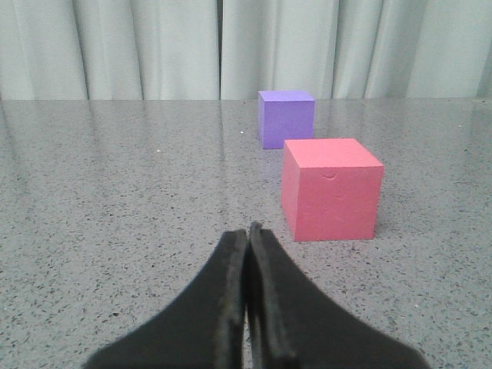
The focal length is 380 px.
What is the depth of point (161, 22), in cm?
65.7
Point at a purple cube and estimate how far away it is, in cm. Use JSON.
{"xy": [286, 111], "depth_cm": 44.7}
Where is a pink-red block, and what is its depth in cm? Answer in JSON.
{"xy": [332, 177], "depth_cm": 26.2}
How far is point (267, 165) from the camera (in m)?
0.417
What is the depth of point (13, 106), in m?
0.658
